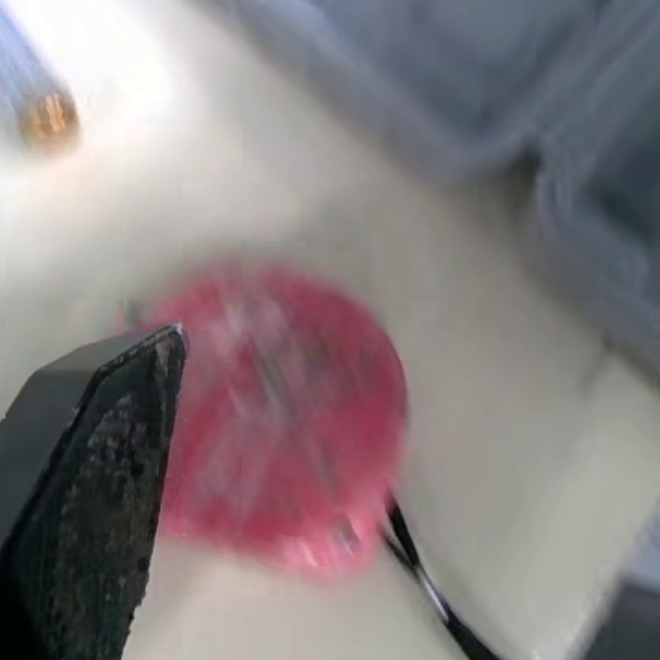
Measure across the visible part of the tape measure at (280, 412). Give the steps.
Actual size ≈ 6.1 cm
Edge pixels: (280, 264), (280, 568)
Apparent size = 568 - 264 = 304 px
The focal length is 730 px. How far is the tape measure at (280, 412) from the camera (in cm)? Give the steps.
Depth = focal length · actual size / apparent size = 730 · 6.1 / 304 = 14.6 cm
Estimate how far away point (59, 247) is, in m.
0.150
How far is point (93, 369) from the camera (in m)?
0.076
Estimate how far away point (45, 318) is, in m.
0.144
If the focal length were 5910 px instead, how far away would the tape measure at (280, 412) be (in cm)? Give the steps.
Depth = focal length · actual size / apparent size = 5910 · 6.1 / 304 = 118.6 cm
